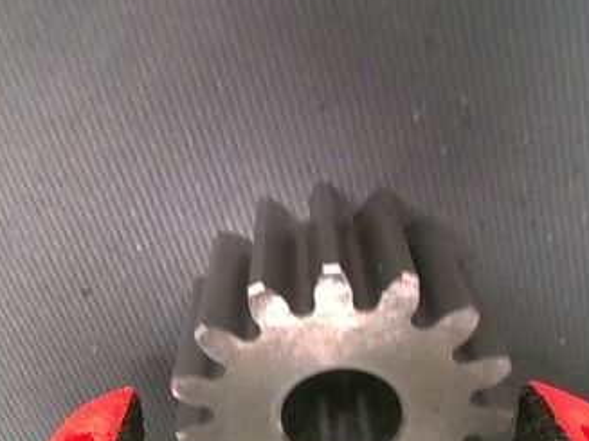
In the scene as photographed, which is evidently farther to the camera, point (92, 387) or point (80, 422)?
point (92, 387)

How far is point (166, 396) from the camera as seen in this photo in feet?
0.373

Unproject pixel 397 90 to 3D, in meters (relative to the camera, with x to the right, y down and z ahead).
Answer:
(0.014, -0.017, 0.094)

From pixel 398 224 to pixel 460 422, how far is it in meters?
0.027

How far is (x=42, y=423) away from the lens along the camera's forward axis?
116 millimetres

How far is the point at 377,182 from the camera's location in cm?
9.9

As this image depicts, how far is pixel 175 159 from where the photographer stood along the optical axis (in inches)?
3.83

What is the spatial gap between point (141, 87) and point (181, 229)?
0.021 metres

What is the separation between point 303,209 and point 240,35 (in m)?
0.026

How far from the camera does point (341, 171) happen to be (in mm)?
99

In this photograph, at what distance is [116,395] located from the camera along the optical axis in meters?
0.093

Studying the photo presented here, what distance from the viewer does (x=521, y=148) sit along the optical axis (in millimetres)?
98

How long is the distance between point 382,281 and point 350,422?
2.4 centimetres

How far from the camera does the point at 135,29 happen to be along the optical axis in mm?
90

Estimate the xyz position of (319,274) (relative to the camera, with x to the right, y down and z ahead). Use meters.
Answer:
(0.003, 0.006, 0.080)
